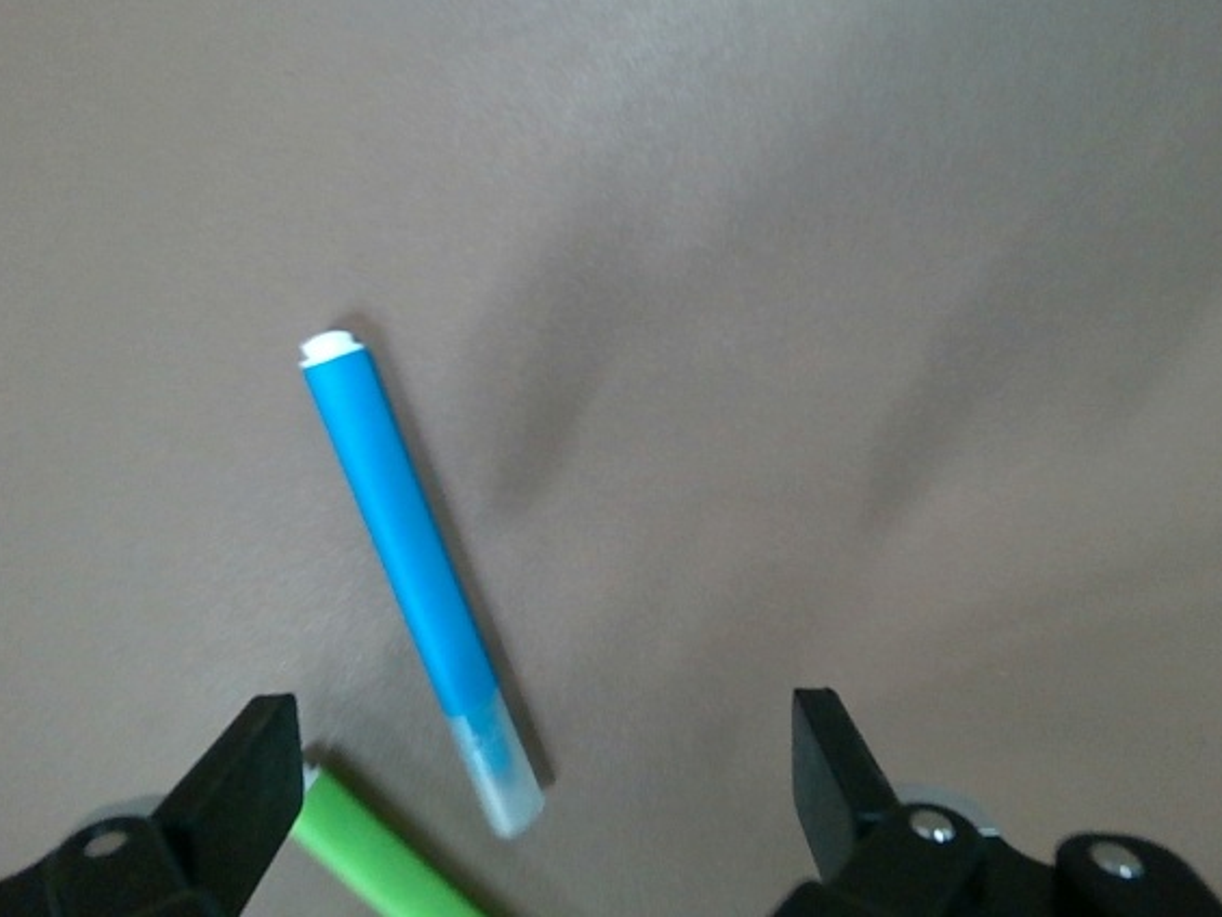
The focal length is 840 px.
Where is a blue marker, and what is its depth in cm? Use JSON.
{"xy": [340, 366], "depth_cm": 19.1}
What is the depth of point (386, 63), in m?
0.194
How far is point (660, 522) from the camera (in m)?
0.207
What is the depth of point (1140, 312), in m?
0.195
